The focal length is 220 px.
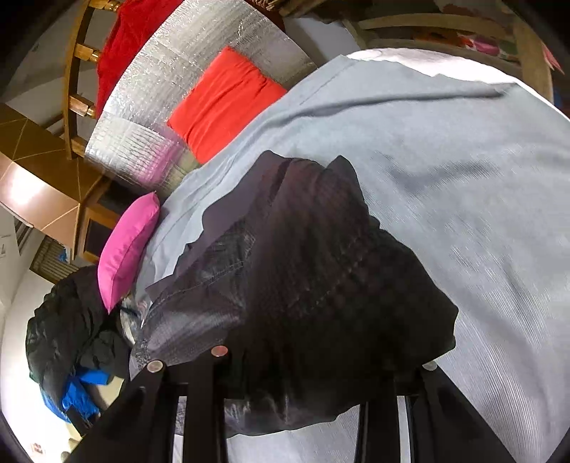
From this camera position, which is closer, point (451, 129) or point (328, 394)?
point (328, 394)

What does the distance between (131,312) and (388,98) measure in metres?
0.945

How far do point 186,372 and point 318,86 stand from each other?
1.733 ft

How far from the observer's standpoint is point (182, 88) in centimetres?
61.5

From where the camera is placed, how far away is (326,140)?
28.0 centimetres

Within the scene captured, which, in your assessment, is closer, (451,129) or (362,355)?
(362,355)

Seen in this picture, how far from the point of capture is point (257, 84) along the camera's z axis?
555 millimetres

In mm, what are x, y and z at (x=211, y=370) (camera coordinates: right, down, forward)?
(-28, 45, 70)

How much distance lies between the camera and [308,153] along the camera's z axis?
0.297 m

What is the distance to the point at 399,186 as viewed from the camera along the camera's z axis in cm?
18.3

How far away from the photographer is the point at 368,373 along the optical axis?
7.4 centimetres

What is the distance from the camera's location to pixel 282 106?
452 millimetres

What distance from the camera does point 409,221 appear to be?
0.168 m

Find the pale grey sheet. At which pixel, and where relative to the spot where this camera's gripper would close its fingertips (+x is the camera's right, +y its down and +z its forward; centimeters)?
[463,171], offset (15.3, -10.6, 0.8)

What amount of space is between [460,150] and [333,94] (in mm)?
266

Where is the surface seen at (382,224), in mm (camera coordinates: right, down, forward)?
(86, -24, 185)

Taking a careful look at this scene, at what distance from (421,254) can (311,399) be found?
13.7 centimetres

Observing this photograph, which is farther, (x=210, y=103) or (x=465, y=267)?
(x=210, y=103)
